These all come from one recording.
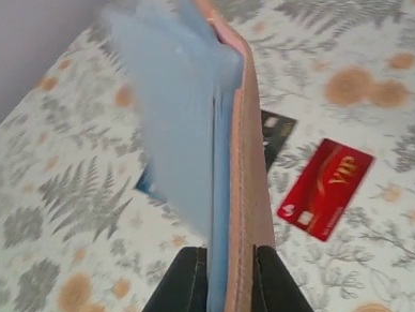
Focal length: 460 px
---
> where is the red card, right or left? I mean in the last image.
right
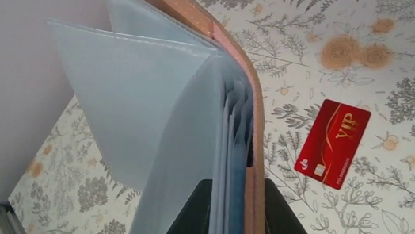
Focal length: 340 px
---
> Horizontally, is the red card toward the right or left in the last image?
right
